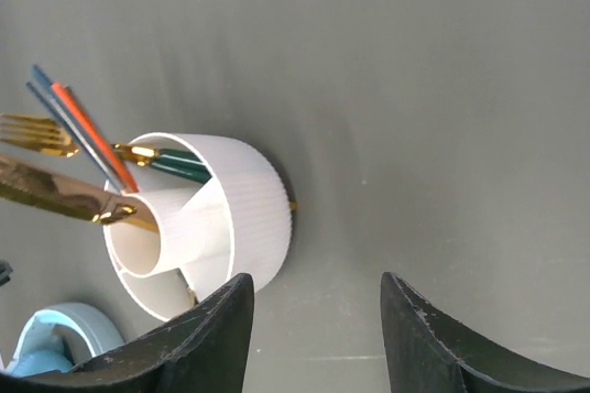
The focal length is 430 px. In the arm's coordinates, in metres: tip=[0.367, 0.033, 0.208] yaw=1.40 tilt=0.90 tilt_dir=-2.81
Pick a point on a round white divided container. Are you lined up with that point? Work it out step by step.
Round white divided container: at (237, 218)
Spot straight below the gripper: (455, 226)
Gap right in the picture: about -0.131 m
Gap up in the picture: about 0.004 m
Picture right, in the arm's axes = (cos(yaw), sin(yaw)) = (cos(1.40), sin(1.40)) = (0.170, 0.985)
Picture up, in the arm's axes = (-sin(yaw), cos(yaw)) = (-0.985, 0.170)
Move = gap right * picture right + gap up * picture up = -0.131 * (0.170, 0.985) + 0.004 * (-0.985, 0.170) = (-0.026, -0.128) m
Target = tip + move = (0.367, 0.033) + (-0.026, -0.128) = (0.341, -0.095) m
Length of the move = sqrt((-0.026)^2 + (-0.128)^2) = 0.131 m
Lined up (within 0.02 m)? 0.131 >= 0.02, so no
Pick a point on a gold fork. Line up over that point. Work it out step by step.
Gold fork: at (34, 133)
Spot straight below the gripper: (455, 226)
Gap right in the picture: about -0.286 m
Gap up in the picture: about 0.064 m
Picture right, in the arm's axes = (cos(yaw), sin(yaw)) = (cos(1.40), sin(1.40)) = (0.170, 0.985)
Picture up, in the arm's axes = (-sin(yaw), cos(yaw)) = (-0.985, 0.170)
Move = gap right * picture right + gap up * picture up = -0.286 * (0.170, 0.985) + 0.064 * (-0.985, 0.170) = (-0.112, -0.271) m
Target = tip + move = (0.367, 0.033) + (-0.112, -0.271) = (0.255, -0.238) m
Length of the move = sqrt((-0.112)^2 + (-0.271)^2) = 0.293 m
Already lined up (within 0.02 m)? 0.293 >= 0.02, so no
